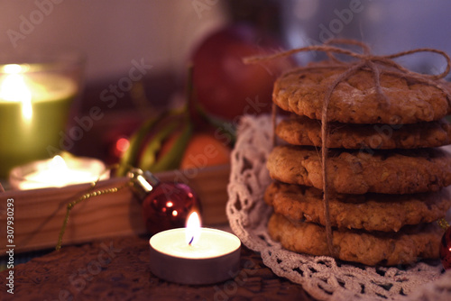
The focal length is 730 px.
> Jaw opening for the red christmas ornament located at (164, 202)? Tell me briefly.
Looks like 3.3 centimetres.
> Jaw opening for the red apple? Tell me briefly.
Looks like 6.5 centimetres.
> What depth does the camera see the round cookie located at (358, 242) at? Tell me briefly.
32.7 centimetres from the camera.
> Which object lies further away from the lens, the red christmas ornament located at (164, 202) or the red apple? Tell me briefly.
It would be the red apple.
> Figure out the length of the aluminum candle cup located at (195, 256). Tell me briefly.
My estimate is 3.9 centimetres.
